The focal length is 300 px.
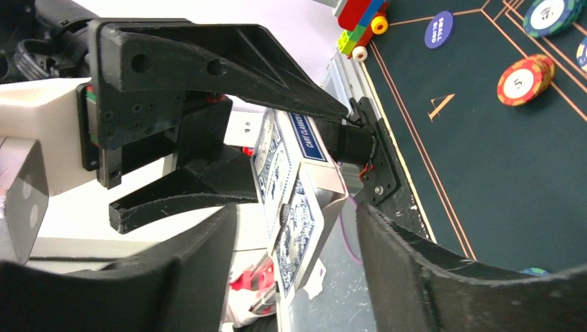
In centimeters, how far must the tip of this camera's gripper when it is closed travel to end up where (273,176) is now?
3.2

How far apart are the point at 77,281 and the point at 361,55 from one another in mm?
595

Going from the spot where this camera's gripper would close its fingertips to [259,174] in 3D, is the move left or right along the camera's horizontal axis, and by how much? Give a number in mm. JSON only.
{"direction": "left", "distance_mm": 24}

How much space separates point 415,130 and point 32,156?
0.413 m

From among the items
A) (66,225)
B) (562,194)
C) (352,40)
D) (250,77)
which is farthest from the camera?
(66,225)

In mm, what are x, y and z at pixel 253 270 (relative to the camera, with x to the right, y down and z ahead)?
(-157, 344, 1023)

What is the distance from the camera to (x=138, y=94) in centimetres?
14.2

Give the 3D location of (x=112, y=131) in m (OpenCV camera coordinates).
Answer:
(-0.087, -0.018, 0.140)

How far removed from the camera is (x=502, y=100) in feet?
0.950

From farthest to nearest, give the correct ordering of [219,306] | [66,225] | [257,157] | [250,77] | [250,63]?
[66,225] > [257,157] > [250,63] > [250,77] > [219,306]

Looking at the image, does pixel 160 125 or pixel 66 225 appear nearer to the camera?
pixel 160 125

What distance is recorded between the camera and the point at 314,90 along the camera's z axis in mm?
177

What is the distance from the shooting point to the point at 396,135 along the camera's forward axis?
46.3 centimetres

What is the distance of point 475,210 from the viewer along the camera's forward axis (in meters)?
0.323

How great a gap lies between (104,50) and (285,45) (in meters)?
0.598

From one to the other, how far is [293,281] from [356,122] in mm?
431

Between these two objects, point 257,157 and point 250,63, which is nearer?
point 250,63

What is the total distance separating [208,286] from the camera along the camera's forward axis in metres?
0.095

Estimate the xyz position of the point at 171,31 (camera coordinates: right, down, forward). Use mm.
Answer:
(-56, -61, 131)

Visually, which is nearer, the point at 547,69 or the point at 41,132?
the point at 41,132

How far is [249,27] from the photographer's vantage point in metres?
0.175

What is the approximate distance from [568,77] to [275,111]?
266mm

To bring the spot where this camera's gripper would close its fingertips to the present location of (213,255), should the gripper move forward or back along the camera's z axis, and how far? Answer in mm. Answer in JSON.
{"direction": "back", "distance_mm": 49}

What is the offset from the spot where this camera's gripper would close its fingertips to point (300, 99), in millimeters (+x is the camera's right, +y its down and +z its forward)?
(2, -64, 13)

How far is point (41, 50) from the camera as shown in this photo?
0.167 m

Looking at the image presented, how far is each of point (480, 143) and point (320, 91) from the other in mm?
241

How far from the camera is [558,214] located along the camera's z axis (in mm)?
253
